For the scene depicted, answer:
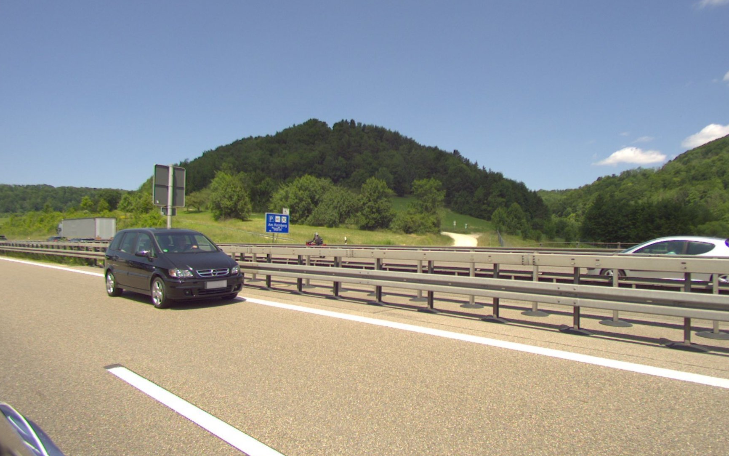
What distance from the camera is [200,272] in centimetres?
902

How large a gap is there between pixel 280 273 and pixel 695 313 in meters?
8.28

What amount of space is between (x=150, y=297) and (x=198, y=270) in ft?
3.47

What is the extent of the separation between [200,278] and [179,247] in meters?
2.19

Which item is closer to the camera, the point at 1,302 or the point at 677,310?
the point at 677,310

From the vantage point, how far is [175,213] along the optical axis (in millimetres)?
17471

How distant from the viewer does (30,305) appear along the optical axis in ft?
30.2

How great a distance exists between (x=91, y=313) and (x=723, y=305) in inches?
396

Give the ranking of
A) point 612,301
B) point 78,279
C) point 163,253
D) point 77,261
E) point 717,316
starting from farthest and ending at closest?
point 77,261
point 78,279
point 163,253
point 612,301
point 717,316

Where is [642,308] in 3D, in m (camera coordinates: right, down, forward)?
(3.63, 1.01, 5.45)

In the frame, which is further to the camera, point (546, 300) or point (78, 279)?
point (78, 279)

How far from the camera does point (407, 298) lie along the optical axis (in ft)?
33.7

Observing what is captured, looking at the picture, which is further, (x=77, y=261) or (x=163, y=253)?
(x=77, y=261)

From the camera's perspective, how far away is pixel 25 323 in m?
7.20

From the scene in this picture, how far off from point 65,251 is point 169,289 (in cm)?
2138

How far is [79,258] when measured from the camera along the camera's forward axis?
21704 millimetres

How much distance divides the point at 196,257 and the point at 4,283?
9.58 m

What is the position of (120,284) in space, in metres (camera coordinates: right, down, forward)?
(-5.62, 1.25, 9.72)

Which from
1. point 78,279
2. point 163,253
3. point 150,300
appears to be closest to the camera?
point 150,300

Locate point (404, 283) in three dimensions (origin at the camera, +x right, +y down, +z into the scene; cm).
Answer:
(77, 103, 811)

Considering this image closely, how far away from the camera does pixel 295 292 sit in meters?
11.3

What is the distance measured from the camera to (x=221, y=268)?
946cm

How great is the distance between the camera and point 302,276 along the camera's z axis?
32.8 feet
